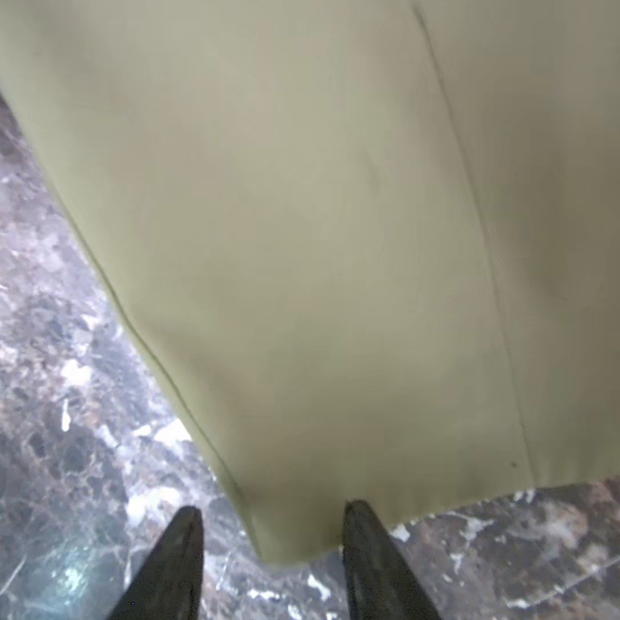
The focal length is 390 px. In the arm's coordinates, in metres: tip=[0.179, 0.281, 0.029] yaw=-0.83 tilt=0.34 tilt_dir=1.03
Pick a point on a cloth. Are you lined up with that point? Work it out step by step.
Cloth: at (443, 201)
Where the gripper would land: (276, 479)
Error right in the picture ≈ 0.043 m
Error up in the picture ≈ 0.073 m
Picture right, in the arm's axes = (cos(yaw), sin(yaw)) = (cos(-0.83), sin(-0.83)) = (0.675, -0.738)
Picture up, in the arm's axes = (-sin(yaw), cos(yaw)) = (0.738, 0.675)
Move = error right · picture right + error up · picture up = 0.043 · (0.675, -0.738) + 0.073 · (0.738, 0.675) = (0.083, 0.018) m
Goal = tip + move = (0.179, 0.281) + (0.083, 0.018) = (0.262, 0.299) m
Distance to move = √(0.083² + 0.018²) = 0.085 m
Lined up (within 0.02 m)? 0.085 ≥ 0.02, so no
